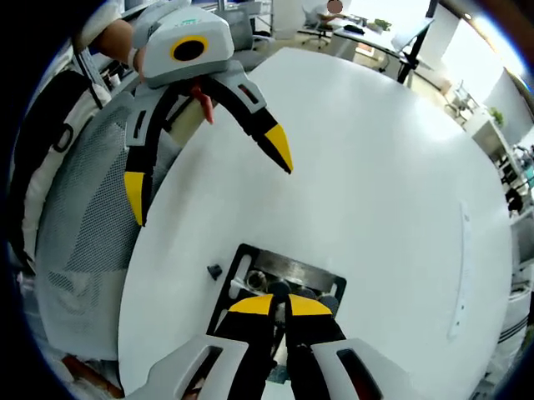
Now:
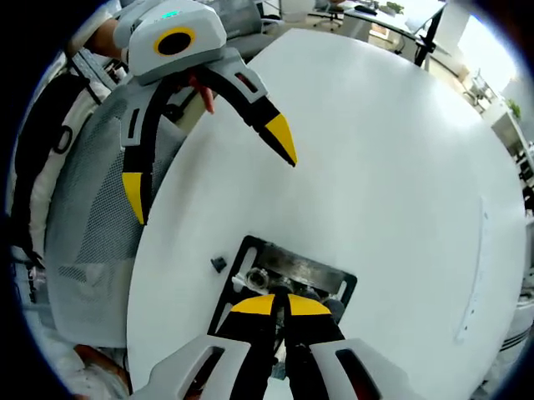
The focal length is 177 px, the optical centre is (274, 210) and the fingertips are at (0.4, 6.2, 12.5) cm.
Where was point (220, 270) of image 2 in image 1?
[216, 277]
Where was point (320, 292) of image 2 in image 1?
[315, 291]
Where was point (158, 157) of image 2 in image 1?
[158, 161]
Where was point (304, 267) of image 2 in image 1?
[299, 268]
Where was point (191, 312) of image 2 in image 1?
[186, 319]
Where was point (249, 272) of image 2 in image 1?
[247, 275]
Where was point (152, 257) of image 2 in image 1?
[147, 262]
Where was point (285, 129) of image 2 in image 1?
[283, 138]
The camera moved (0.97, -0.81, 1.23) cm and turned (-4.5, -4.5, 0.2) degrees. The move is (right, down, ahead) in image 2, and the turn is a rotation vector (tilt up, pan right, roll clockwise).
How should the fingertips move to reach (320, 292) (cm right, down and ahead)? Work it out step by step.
In image 1: (315, 291)
Lens distortion: small
Without the rotation = (315, 291) rotated by (4.5, 4.5, -0.2) degrees = (329, 276)
Disparity in y = 276 − 292 = -16 px
Pixels from centre = 276 − 210 = 66 px
Depth = (focal length × move down − pixels from centre × move ahead) / disparity = (177 × (-0.81) − 66 × 1.23) / (-16) = (-143.37 − 81.18) / (-16) = -224.55 / (-16) = 14.0 cm
Right of the camera ≈ 4.0 cm
Down from the camera ≈ 7.1 cm
Offset = (right, down, depth) − fingertips = (4.0, 7.1, 14.0) − (0.4, 6.2, 12.5) = (3.6, 0.9, 1.5) cm
If I closed now, would that point be between the fingertips? maybe
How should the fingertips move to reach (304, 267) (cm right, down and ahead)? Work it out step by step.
In image 1: (299, 268)
Lens distortion: small
Without the rotation = (299, 268) rotated by (4.5, 4.5, -0.2) degrees = (313, 254)
Disparity in y = 254 − 267 = -13 px
Pixels from centre = 254 − 210 = 44 px
Depth = (focal length × move down − pixels from centre × move ahead) / disparity = (177 × (-0.81) − 44 × 1.23) / (-13) = (-143.37 − 54.12) / (-13) = -197.49 / (-13) = 15.2 cm
Right of the camera ≈ 2.7 cm
Down from the camera ≈ 5.0 cm
Offset = (right, down, depth) − fingertips = (2.7, 5.0, 15.2) − (0.4, 6.2, 12.5) = (2.3, -1.2, 2.7) cm
If I closed now, would that point be between the fingertips? no
